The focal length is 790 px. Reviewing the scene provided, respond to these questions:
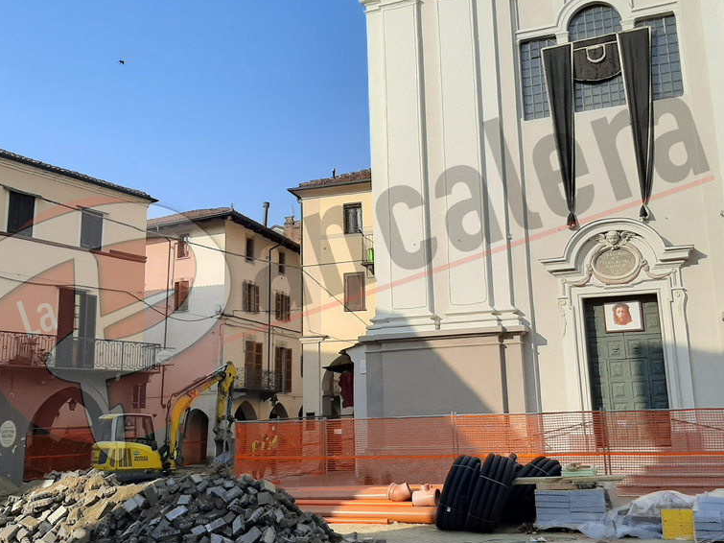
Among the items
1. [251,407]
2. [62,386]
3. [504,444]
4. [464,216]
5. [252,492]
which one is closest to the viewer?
[252,492]

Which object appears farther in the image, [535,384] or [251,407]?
[251,407]

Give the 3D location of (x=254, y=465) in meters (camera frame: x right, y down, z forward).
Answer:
(-2.02, 3.66, 15.23)

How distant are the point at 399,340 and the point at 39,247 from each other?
15137 mm

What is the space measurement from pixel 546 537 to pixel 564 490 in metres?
0.66

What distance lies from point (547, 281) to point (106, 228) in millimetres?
18129

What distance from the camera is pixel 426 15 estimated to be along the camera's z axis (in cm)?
1743

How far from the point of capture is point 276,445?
49.5ft

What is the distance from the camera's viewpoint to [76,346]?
26.5 m

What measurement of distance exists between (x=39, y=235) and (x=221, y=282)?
29.0 feet

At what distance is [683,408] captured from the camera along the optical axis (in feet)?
46.3

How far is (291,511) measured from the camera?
396 inches

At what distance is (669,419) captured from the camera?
12431 mm

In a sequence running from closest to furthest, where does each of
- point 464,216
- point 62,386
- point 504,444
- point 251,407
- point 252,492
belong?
point 252,492
point 504,444
point 464,216
point 62,386
point 251,407

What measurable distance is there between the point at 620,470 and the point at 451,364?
13.3 feet

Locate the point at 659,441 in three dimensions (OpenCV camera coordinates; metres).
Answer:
(4.72, 2.70, 12.54)

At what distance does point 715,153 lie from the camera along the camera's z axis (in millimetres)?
14719

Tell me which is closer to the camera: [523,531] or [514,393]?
[523,531]

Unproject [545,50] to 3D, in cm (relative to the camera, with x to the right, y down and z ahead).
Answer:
(382, -461, 1625)

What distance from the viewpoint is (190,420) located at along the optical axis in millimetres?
33434

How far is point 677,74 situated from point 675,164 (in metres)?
1.91

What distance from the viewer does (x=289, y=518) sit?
9.76 meters

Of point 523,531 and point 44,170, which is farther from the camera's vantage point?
point 44,170
